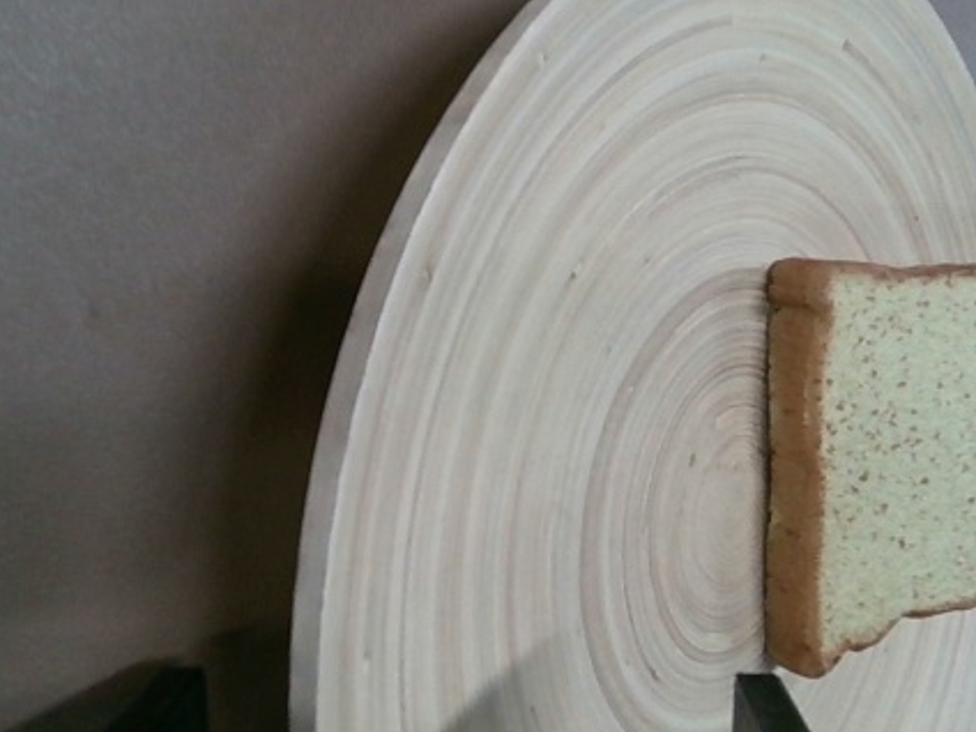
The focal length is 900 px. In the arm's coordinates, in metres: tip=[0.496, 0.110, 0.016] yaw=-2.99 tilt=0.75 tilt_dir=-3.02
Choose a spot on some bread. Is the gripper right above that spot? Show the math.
Bread: pixel (928, 387)
Where the gripper would land: (472, 689)
Error right in the image ≈ 0.165 m
Error up in the image ≈ 0.039 m
Image right, in the arm's axes = (cos(yaw), sin(yaw)) = (cos(-2.99), sin(-2.99)) = (-0.989, -0.151)
Image up, in the arm's axes = (-sin(yaw), cos(yaw)) = (0.151, -0.989)
Move = error right · image right + error up · image up = 0.165 · (-0.989, -0.151) + 0.039 · (0.151, -0.989) = (-0.157, -0.063) m
New position = tip + move = (0.496, 0.110) + (-0.157, -0.063) = (0.339, 0.047) m
Length of the move = √((-0.157)² + (-0.063)²) = 0.169 m
Lined up (within 0.02 m)? 0.169 ≥ 0.02, so no
